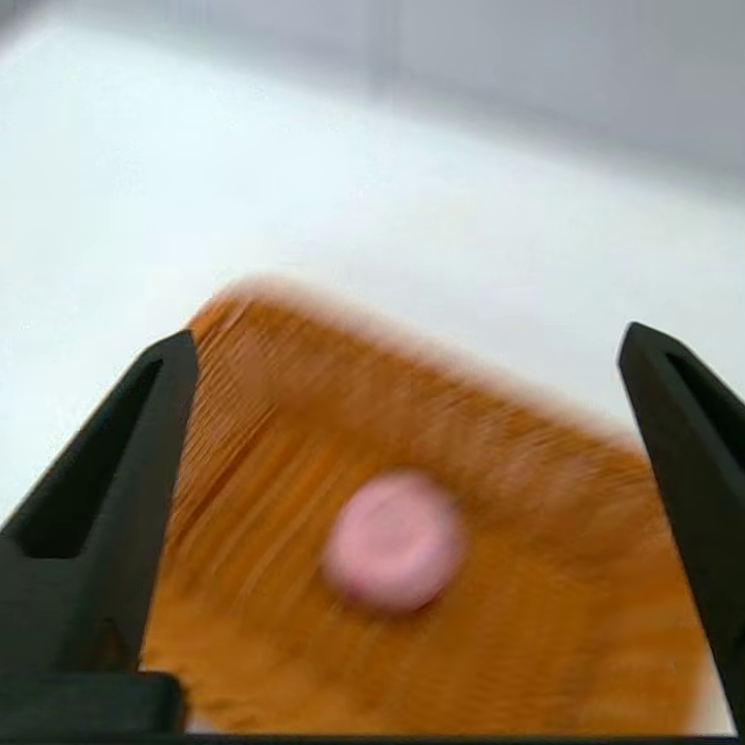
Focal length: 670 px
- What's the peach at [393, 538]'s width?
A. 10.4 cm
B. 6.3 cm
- B
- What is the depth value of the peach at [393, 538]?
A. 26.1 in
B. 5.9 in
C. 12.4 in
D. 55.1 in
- C
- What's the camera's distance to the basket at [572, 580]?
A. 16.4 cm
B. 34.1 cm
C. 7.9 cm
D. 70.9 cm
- B
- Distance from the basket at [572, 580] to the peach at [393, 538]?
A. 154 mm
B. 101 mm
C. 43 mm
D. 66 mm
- B
